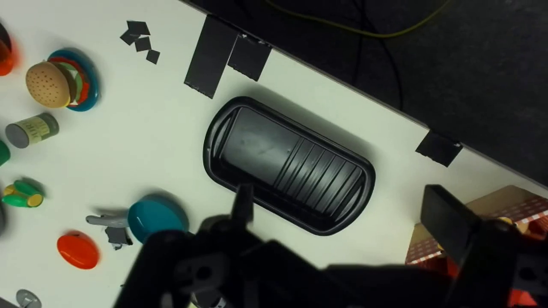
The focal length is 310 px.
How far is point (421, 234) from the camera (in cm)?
45.5
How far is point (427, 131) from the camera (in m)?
0.42
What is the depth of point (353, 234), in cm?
51.7
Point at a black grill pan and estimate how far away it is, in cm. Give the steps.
Position in the image: (283, 158)
Opposite edges: (209, 126), (364, 209)
Size in the image = √((364 - 209)² + (209 - 126)²) = 176 px
Actual size ≈ 25.7 cm
Depth = focal length · actual size / size in the image = 310 · 25.7 / 176 = 45.3 cm
